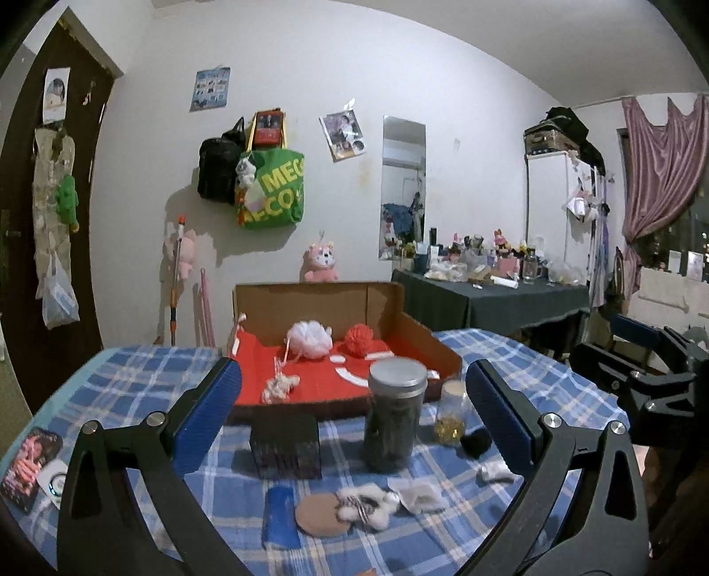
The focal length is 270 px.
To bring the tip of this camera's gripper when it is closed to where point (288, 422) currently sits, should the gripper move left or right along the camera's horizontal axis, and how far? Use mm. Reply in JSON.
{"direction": "left", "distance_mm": 65}

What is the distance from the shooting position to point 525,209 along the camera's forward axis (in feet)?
6.137

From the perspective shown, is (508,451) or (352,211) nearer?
(508,451)

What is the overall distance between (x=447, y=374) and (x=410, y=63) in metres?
1.913

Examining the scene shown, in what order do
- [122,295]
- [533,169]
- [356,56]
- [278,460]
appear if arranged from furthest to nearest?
[533,169]
[356,56]
[122,295]
[278,460]

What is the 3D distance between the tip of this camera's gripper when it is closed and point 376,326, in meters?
0.498

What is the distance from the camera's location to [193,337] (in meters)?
1.313

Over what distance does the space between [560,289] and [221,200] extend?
1.840 metres

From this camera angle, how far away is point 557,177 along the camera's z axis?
59.22 inches

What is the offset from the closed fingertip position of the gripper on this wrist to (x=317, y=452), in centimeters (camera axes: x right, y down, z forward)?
(-3.3, 13.0, 9.7)

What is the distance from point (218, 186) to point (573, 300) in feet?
6.647

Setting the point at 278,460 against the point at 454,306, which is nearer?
the point at 278,460

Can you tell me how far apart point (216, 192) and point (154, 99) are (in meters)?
0.811

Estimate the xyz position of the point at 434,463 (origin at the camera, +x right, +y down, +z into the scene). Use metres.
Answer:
(0.096, 0.213, 0.261)

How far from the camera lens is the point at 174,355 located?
466 mm

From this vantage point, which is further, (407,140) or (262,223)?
(407,140)

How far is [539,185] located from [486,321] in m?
1.487

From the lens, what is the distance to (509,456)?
2.46 inches

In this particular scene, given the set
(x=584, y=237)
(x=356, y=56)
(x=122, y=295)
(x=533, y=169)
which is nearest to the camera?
(x=122, y=295)

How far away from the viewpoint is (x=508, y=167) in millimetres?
1749

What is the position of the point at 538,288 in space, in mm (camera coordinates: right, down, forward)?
(965, 31, 1185)

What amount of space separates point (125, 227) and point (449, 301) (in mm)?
1675

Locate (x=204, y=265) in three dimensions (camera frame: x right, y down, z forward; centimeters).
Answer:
(-76.5, -8.9, 127.2)

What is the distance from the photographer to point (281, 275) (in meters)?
1.409

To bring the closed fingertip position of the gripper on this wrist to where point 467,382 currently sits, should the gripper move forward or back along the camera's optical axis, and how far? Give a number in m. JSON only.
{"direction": "back", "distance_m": 0.028}

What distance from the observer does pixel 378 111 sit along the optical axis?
1392 millimetres

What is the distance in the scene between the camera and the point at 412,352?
53.2cm
